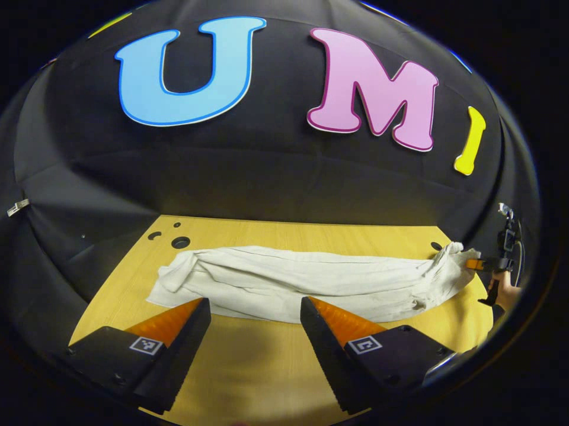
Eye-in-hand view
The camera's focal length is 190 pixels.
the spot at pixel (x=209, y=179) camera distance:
433 millimeters.
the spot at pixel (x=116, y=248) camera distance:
485 millimeters.
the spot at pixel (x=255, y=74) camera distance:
257 millimeters.
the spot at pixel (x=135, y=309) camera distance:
237 millimeters.
